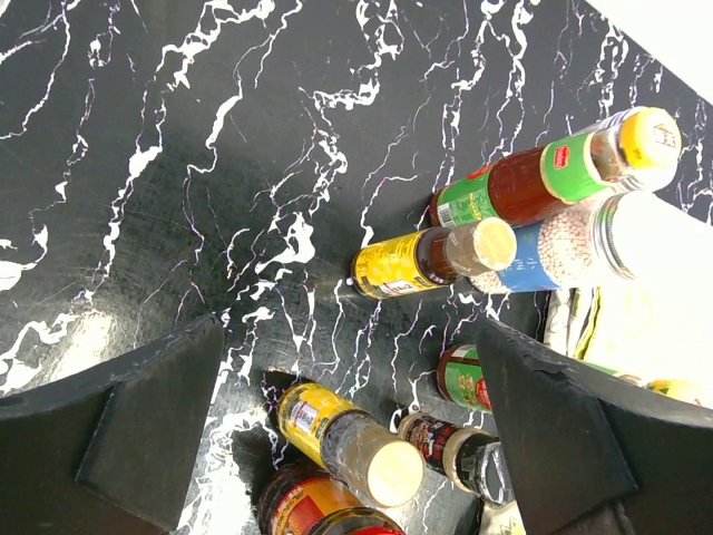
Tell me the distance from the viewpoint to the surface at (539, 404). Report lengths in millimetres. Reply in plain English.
Relative to the camera, the surface at (539, 404) sits at a depth of 102 mm.

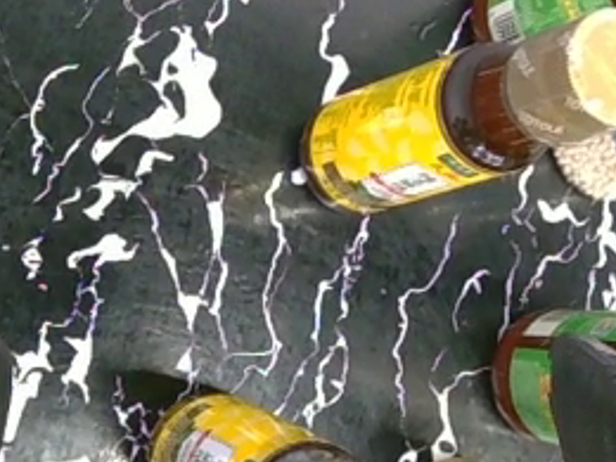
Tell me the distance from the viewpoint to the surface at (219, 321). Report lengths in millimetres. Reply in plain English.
Relative to the camera, the surface at (219, 321) sits at a depth of 330 mm.

